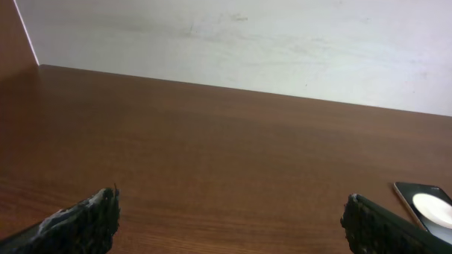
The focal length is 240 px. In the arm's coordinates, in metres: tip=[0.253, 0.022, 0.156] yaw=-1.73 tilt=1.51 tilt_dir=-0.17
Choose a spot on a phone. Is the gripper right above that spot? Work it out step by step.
Phone: pixel (438, 216)
Where the gripper would land: below the image
Error right in the image ≈ 0.283 m
Error up in the image ≈ 0.145 m
Image right, in the arm's axes = (cos(yaw), sin(yaw)) = (cos(-1.73), sin(-1.73)) = (-0.159, -0.987)
Image up, in the arm's axes = (-sin(yaw), cos(yaw)) = (0.987, -0.159)
Move = error right * image right + error up * image up = 0.283 * (-0.159, -0.987) + 0.145 * (0.987, -0.159) = (0.098, -0.302) m
Goal = tip + move = (0.253, 0.022) + (0.098, -0.302) = (0.351, -0.280) m
Length of the move = sqrt(0.098^2 + (-0.302)^2) = 0.318 m
Lined up (within 0.02 m)? 0.318 >= 0.02, so no
